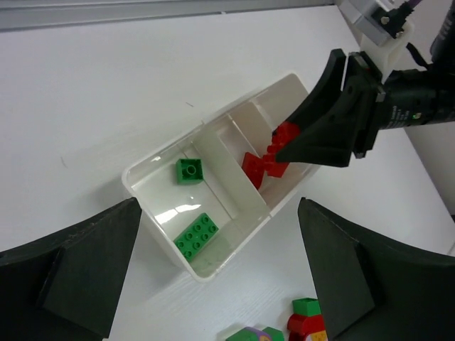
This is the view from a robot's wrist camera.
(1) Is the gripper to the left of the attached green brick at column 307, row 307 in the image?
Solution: yes
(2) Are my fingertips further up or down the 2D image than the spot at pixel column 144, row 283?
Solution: The fingertips are further up in the 2D image.
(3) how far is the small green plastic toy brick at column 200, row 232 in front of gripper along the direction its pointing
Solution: Something like 9.6 centimetres.
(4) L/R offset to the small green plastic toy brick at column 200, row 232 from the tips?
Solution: 3.3 centimetres left, roughly.
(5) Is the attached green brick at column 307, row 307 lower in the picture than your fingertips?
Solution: Yes.
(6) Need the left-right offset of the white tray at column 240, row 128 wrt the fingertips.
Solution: Looks like 2.6 centimetres right.
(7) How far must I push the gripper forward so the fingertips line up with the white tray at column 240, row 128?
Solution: 26.6 centimetres from the fingertips.
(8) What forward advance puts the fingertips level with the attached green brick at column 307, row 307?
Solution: About 2.5 centimetres along the axis.
